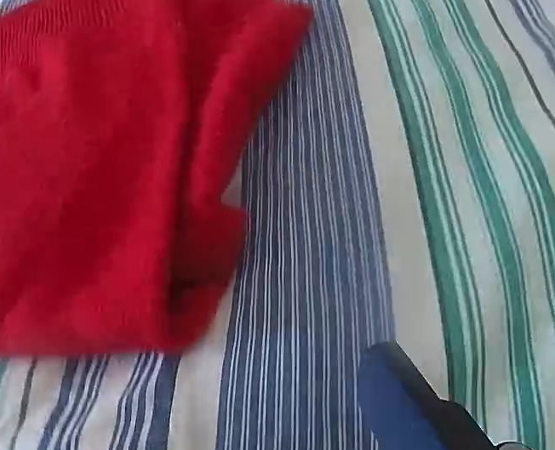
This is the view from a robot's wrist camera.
Could you figure out which of point (513, 407) and the red knitted garment @ (18, 179) is farther away?
the red knitted garment @ (18, 179)
Estimate the real-world distance between point (465, 167) and the red knitted garment @ (18, 179). Report lengths in cm. Round it.
about 19 cm
As seen in the photo, which lies farther from the camera: point (420, 395) or point (274, 197)?
point (274, 197)
Which one is deeper in the image, point (35, 123) or point (54, 449)?
point (35, 123)
Looking at this photo, what's the depth of point (465, 167) (cm)? Round it.
about 18 cm
Find the distance between point (274, 197) and point (513, 407). Report lengths in cm. Round it.
about 11 cm
distance camera point (334, 337)
Report lengths in cm. Round it.
about 16 cm
Could you work out the distance between point (35, 123) and point (54, 449) (cm)? Round it.
about 16 cm
